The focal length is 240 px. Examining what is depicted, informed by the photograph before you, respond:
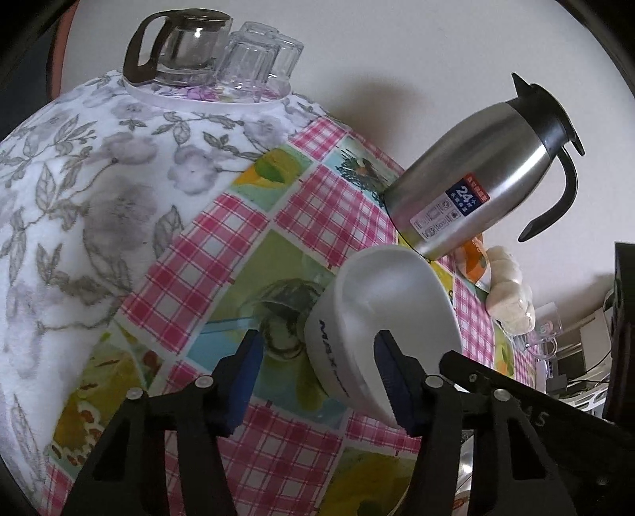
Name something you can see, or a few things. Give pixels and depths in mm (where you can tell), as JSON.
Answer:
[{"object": "white bowl", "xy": [389, 310], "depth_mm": 178}, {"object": "glass coffee pot", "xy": [179, 44]}, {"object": "grey floral cloth", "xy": [79, 199]}]

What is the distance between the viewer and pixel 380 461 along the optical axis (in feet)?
0.475

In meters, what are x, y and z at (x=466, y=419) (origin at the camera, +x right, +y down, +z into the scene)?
(0.047, 0.046, 0.056)

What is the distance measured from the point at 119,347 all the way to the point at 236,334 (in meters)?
0.075

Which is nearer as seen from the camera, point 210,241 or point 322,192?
point 210,241

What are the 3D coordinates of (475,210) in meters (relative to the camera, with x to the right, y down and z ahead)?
(0.170, -0.067, 0.216)

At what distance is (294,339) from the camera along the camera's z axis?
0.159m

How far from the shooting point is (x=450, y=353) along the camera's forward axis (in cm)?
13.6

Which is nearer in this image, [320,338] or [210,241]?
[320,338]

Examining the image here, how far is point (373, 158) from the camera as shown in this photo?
1.117ft

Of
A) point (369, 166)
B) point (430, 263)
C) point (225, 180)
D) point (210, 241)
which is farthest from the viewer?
point (369, 166)

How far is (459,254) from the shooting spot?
0.324m

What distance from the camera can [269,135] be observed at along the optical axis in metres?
0.244

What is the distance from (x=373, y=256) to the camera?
0.470 ft

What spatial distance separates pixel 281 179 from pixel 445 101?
0.324 metres

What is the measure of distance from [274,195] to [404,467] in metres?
0.267

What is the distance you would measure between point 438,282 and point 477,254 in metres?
0.205

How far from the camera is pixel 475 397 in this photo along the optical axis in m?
0.063
